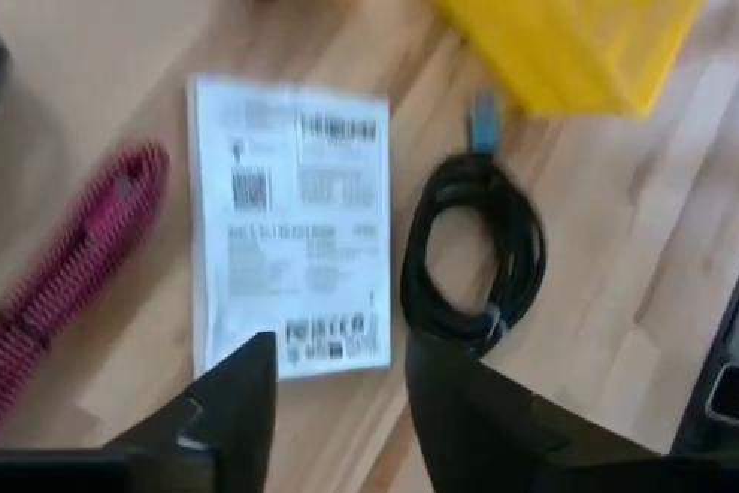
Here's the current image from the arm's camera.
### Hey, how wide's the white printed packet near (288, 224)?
8.9 cm

